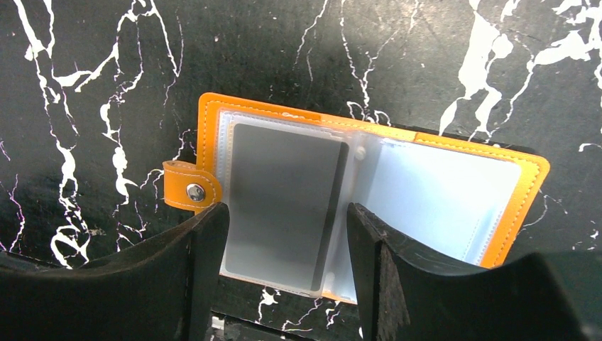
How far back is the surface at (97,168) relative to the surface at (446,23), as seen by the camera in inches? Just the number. 1.9
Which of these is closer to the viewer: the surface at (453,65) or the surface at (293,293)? surface at (453,65)
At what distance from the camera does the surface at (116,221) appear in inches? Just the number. 7.3
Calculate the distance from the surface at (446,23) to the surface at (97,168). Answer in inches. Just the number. 7.5
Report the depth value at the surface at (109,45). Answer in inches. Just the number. 5.8
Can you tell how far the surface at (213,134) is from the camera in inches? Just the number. 6.0
